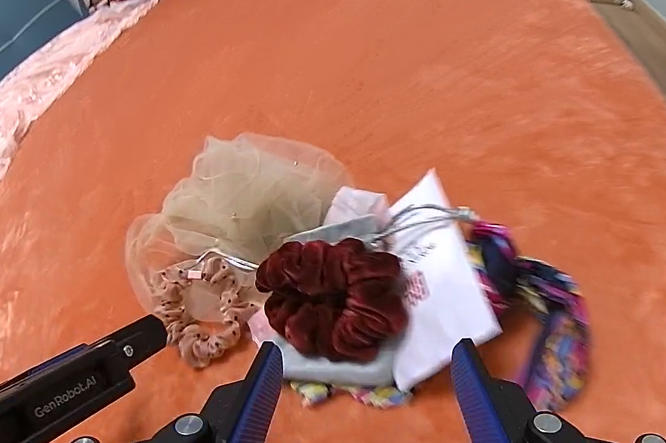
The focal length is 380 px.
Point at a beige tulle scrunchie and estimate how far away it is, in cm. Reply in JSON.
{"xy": [254, 194], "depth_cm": 22.6}
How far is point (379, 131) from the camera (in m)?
0.32
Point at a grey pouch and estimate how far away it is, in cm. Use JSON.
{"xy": [334, 366], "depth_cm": 20.1}
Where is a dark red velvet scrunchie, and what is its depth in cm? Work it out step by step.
Location: (334, 304)
Edges: (329, 243), (335, 362)
Size in the image = sqrt((335 - 329)**2 + (362 - 243)**2) = 119 px
Actual size ~ 6.4 cm
Depth = focal length * actual size / size in the image = 380 * 6.4 / 119 = 20.4 cm
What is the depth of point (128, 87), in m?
0.62
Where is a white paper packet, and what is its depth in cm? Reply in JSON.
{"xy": [438, 311], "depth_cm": 17.6}
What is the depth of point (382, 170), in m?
0.29
